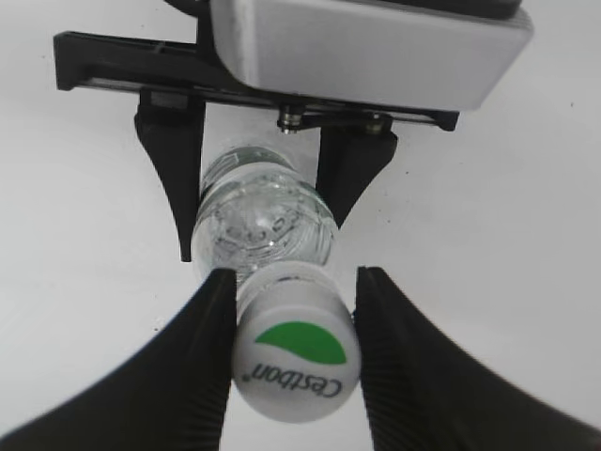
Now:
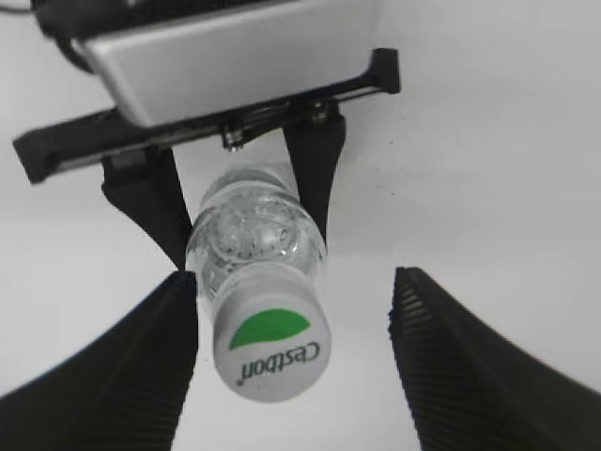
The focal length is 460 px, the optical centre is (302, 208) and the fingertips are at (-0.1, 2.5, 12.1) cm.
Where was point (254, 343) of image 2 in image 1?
[280, 348]
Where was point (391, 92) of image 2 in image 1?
[442, 128]
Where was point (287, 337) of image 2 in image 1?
[316, 362]
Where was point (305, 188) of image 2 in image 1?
[331, 192]
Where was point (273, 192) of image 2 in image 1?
[302, 185]
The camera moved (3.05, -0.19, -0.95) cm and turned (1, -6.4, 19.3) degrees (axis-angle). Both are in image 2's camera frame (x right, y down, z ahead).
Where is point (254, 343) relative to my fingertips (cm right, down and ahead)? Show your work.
Match in image 1: (280, 348)
Lens distortion: small
With the camera's turn undone = (280, 348) rotated by (-1, 6.4, -19.3) degrees = (380, 348)
Disparity in x = 380 - 254 = 126 px
Pixels from centre = 380 - 302 = 78 px
Depth = (focal length * move right - pixels from centre * move ahead) / disparity = (460 * 3.05 - 78 * (-0.95)) / 126 = (1403 - (-74.1)) / 126 = 1477.1 / 126 = 11.7 cm
Right of the camera = (x - centre x) * depth / focal length = (254 - 302) * 11.7 / 460 = -1.2 cm
Down from the camera = (y - centre y) * depth / focal length = (343 - 208) * 11.7 / 460 = 3.4 cm
Offset = (right, down, depth) - fingertips = (-1.2, 3.4, 11.7) - (-0.1, 2.5, 12.1) = (-1.1, 0.9, -0.4) cm
Would closing now pinch that exact spot? yes
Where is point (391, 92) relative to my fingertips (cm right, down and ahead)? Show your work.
Match in image 1: (442, 128)
Lens distortion: small
With the camera's turn undone = (442, 128) rotated by (-1, 6.4, -19.3) degrees = (464, 81)
Disparity in x = 464 - 391 = 73 px
Pixels from centre = 464 - 302 = 162 px
Depth = (focal length * move right - pixels from centre * move ahead) / disparity = (460 * 3.05 - 162 * (-0.95)) / 73 = (1403 - (-153.9)) / 73 = 1556.9 / 73 = 21.3 cm
Right of the camera = (x - centre x) * depth / focal length = (391 - 302) * 21.3 / 460 = 4.1 cm
Down from the camera = (y - centre y) * depth / focal length = (92 - 208) * 21.3 / 460 = -5.4 cm
Offset = (right, down, depth) - fingertips = (4.1, -5.4, 21.3) - (-0.1, 2.5, 12.1) = (4.2, -7.9, 9.2) cm
Would closing now pinch that exact spot? no
